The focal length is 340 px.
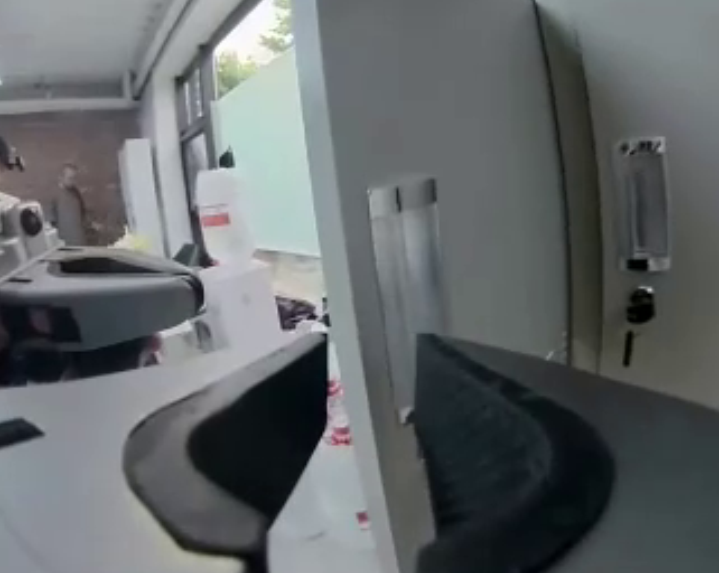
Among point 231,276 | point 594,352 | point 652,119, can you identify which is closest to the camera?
point 652,119

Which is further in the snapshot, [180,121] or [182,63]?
[180,121]

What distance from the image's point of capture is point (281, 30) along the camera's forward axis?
65.17 inches

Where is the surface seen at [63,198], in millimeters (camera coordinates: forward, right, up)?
(3417, -3744, 815)

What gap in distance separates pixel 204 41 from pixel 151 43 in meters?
0.63

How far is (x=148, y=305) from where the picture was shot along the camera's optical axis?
158 mm

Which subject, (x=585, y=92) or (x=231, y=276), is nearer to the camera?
(x=585, y=92)

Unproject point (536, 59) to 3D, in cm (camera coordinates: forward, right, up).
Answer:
(21.6, 15.3, 18.1)

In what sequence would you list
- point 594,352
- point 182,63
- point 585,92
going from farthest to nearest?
1. point 182,63
2. point 594,352
3. point 585,92

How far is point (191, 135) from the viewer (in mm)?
3101

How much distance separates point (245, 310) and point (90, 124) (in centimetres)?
395.9

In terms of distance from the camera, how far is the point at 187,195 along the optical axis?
3.56 meters

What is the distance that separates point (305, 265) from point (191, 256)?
1261 millimetres

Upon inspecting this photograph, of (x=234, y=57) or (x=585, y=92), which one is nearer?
(x=585, y=92)

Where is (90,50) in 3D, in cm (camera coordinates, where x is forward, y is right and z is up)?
(241.4, -295.0, 222.0)

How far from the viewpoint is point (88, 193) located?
359.2cm

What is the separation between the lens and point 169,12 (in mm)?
1852

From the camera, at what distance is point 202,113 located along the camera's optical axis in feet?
9.14

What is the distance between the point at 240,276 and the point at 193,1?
6.674 ft

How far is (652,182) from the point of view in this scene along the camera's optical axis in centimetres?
20.9

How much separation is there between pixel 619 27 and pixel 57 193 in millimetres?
5179

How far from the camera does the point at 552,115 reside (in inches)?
9.60

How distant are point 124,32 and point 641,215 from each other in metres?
4.01
